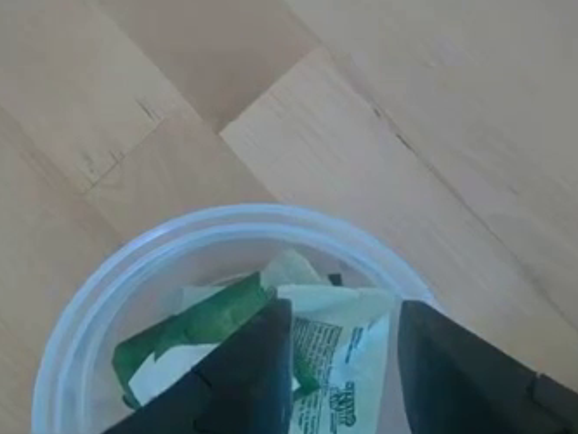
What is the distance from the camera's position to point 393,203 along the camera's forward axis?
0.620 feet

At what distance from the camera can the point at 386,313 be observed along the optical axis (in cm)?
14.0

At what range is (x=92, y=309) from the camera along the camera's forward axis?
0.442 ft

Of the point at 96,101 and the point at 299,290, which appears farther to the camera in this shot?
the point at 96,101

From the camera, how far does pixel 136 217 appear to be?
18.6cm

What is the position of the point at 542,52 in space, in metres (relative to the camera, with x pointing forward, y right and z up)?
(0.194, 0.087, 0.056)

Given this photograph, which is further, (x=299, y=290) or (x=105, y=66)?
(x=105, y=66)

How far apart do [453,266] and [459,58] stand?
0.070m

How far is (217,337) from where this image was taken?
14.0 cm

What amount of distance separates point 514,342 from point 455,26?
10.9 cm

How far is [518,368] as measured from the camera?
0.073 m

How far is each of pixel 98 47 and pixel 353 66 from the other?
0.084m

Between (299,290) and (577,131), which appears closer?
(299,290)

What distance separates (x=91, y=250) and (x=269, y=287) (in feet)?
0.242

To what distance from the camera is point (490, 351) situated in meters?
0.079

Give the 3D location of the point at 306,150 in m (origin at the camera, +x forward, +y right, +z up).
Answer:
(0.189, 0.006, 0.022)

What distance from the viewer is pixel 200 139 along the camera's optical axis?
0.188m
